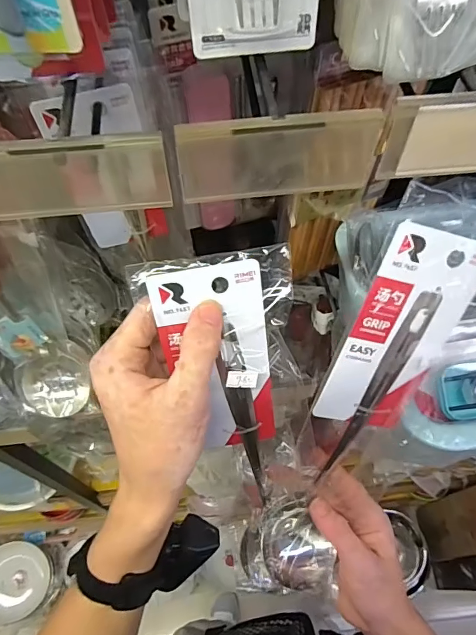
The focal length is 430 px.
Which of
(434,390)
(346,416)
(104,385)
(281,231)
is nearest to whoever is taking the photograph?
(104,385)

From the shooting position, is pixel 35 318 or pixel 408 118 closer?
pixel 408 118

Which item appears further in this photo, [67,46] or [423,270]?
[423,270]

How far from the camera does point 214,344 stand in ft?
0.841

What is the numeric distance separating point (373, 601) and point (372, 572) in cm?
2.4

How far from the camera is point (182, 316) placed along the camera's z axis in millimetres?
276

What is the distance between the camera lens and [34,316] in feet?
1.413

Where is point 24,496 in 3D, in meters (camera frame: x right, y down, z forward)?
(-0.418, 0.353, 0.807)

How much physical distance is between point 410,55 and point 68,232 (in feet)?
1.193

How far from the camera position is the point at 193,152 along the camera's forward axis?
0.741 ft

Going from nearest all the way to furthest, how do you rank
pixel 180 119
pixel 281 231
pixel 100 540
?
pixel 100 540 < pixel 180 119 < pixel 281 231

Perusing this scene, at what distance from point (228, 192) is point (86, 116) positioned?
13.6cm

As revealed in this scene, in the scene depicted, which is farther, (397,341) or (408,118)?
(397,341)

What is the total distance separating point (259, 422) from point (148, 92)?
0.302m

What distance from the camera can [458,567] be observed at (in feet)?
4.248

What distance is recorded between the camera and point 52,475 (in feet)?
2.371

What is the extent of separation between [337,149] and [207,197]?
2.83 inches

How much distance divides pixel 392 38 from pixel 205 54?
0.318 ft

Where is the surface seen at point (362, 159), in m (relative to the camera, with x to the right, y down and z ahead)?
(0.065, -0.080, 0.235)

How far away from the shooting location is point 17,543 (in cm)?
129.5

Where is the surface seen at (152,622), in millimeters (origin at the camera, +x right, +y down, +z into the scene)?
(-257, 920, 1205)

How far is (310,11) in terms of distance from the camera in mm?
238

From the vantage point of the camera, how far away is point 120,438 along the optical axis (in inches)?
10.21
